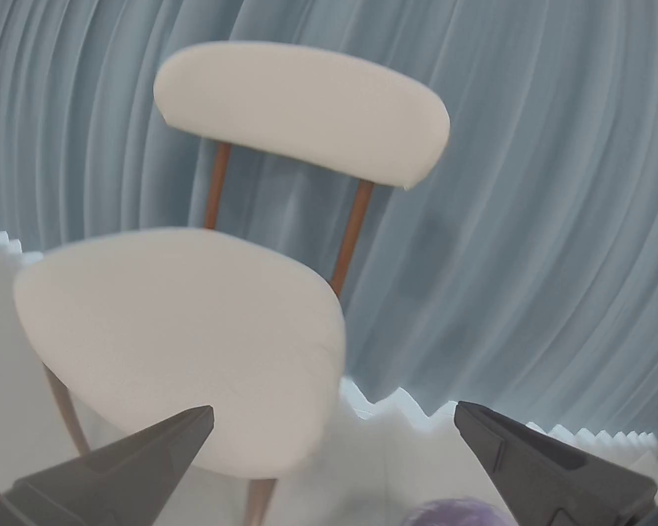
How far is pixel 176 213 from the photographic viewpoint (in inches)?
24.85

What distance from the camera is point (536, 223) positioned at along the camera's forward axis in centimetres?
54.2

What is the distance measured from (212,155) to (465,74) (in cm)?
58.1

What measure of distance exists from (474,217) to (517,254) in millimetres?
183

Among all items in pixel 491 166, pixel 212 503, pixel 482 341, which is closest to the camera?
pixel 212 503

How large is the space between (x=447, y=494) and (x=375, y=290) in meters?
0.64

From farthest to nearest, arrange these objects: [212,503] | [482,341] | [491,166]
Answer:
[482,341], [491,166], [212,503]

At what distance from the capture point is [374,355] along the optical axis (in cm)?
70.0

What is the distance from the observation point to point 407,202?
0.56 m

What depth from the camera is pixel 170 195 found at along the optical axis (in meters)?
0.61

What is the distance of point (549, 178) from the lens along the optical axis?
0.51 metres

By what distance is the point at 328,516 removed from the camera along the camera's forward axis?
15.57 inches

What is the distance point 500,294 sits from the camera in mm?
618

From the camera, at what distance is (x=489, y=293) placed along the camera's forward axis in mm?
642

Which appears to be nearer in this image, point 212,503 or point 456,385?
point 212,503

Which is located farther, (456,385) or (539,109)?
(456,385)

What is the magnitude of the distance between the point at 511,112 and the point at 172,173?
2.732 feet

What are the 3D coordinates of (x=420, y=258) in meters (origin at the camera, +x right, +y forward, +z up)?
(0.229, 0.620, 0.012)

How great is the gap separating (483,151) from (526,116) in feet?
0.46

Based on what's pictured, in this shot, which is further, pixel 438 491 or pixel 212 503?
pixel 438 491

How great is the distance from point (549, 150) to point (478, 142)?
0.19 m

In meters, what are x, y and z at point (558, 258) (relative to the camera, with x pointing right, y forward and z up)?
(0.618, 0.550, 0.022)

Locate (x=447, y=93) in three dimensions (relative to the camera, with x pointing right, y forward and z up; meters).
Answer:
(0.259, 0.478, 0.378)
